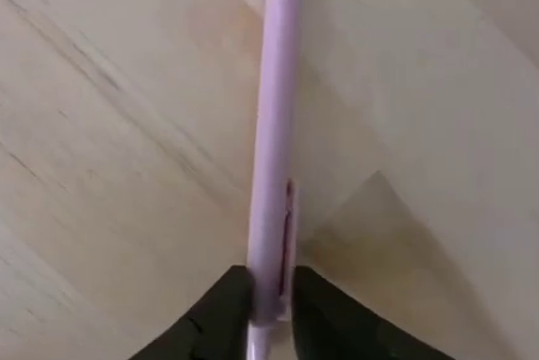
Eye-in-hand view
Is the pale pink pen at x=271, y=163 positioned less than 1 cm from the arm's fingertips? Answer yes or no.
No
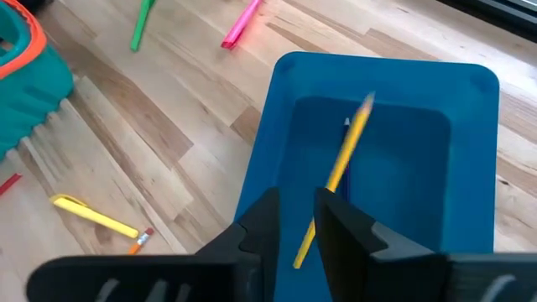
Is the yellow-orange pencil at x=336, y=178 positioned less than 10 cm from the arm's fingertips? Answer yes or no.
No
